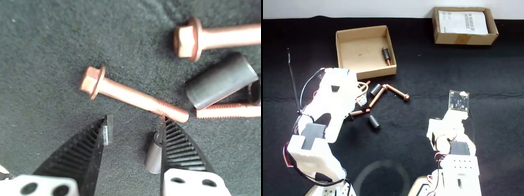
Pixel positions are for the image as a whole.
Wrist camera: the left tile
- Could you tell me how far apart the dark sleeve seen at (221, 81) and point (171, 164) really are?
A) 86 millimetres
B) 47 millimetres
C) 158 millimetres
D) 292 millimetres
- B) 47 millimetres
- How far apart are point (156, 5) and the copper bolt seen at (130, 94) in real space, point to point?
A) 139 millimetres
B) 68 millimetres
C) 97 millimetres
D) 48 millimetres
- D) 48 millimetres
- By what amount is point (255, 158) deeper than the dark sleeve seen at (221, 81)?
A) 39 millimetres
B) 18 millimetres
C) 8 millimetres
- A) 39 millimetres
